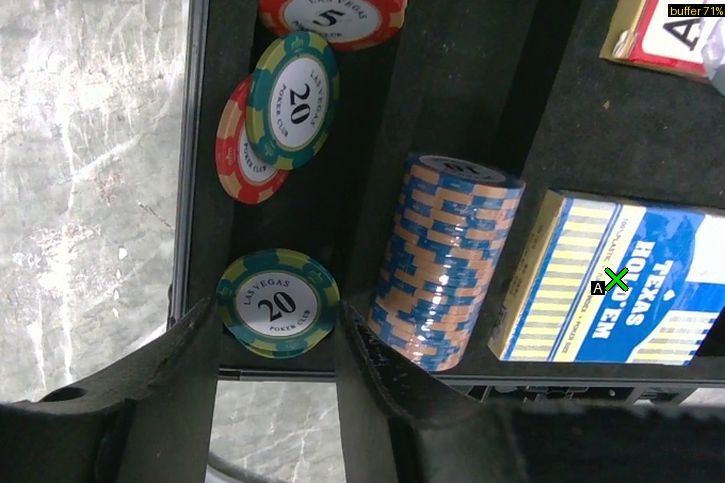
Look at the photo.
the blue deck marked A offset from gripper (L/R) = right by 12.1 cm
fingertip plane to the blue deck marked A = 1.9 cm
